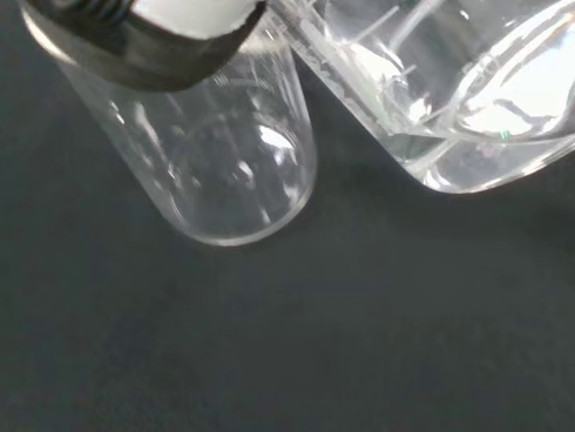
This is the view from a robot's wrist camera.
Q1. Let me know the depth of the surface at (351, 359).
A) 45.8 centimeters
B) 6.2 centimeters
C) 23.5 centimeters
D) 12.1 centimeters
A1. C) 23.5 centimeters

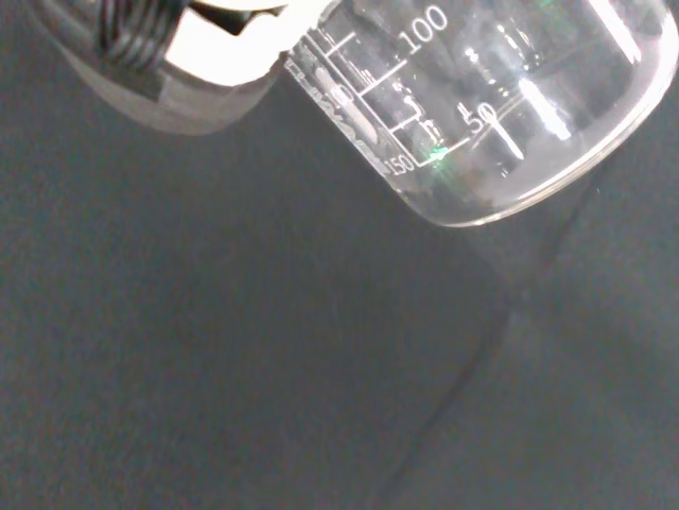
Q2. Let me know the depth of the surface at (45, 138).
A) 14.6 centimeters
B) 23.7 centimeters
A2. B) 23.7 centimeters

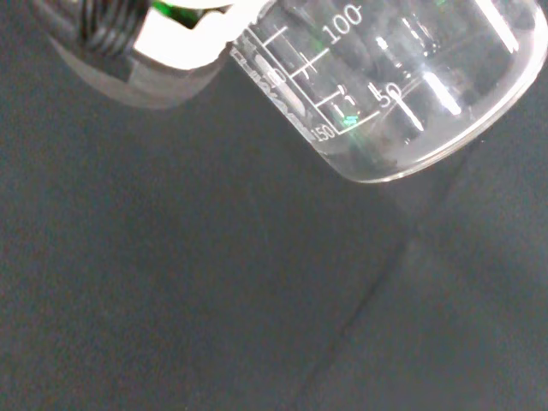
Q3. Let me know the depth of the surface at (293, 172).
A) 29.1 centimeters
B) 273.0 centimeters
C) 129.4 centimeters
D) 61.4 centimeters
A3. A) 29.1 centimeters

